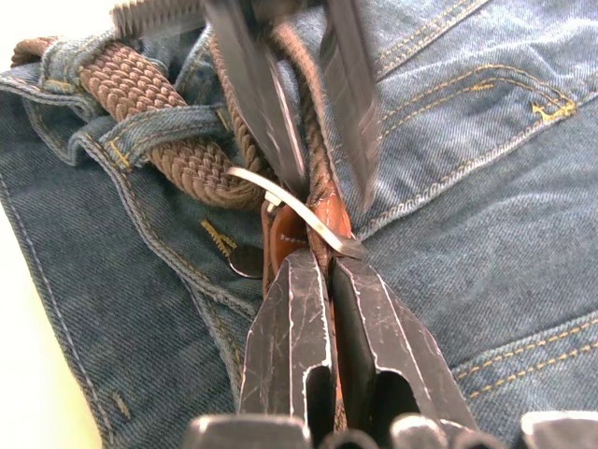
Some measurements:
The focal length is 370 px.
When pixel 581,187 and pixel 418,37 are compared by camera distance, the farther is pixel 418,37.
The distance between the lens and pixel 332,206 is 4.2 inches.
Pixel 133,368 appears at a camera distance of 4.6 inches.
